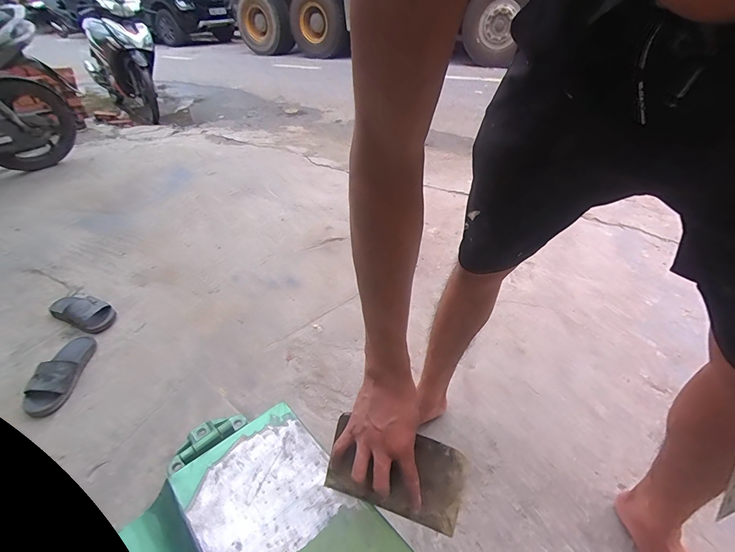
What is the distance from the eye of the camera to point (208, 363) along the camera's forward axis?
101.5 centimetres

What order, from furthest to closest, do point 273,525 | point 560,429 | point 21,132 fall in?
point 21,132, point 560,429, point 273,525

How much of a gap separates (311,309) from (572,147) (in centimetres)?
91.4

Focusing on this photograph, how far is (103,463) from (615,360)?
1.307m

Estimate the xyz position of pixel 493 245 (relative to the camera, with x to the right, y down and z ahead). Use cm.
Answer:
(20.1, -4.9, 57.1)

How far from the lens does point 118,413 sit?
0.885 metres

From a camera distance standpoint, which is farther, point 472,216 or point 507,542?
point 507,542

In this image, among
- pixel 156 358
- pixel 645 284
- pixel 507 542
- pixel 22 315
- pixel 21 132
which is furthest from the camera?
pixel 21 132

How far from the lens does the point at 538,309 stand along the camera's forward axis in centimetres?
116.6

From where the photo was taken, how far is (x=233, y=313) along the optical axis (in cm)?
118.5

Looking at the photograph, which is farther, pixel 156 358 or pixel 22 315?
pixel 22 315

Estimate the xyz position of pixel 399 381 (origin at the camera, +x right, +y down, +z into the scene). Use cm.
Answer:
(3.8, 12.5, 42.8)

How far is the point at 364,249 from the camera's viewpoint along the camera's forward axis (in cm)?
38.0

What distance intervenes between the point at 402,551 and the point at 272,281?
1.020 meters

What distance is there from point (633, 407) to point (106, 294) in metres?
1.613

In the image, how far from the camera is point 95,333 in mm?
1096

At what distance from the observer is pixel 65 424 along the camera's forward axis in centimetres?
87.9

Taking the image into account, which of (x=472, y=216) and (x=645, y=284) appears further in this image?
(x=645, y=284)

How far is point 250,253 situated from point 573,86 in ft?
4.221

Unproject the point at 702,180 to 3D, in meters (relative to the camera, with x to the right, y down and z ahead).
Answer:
(0.351, -0.100, 0.376)

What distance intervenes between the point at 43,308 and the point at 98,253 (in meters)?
0.330

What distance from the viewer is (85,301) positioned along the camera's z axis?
1138 mm

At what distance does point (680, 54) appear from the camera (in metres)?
0.356
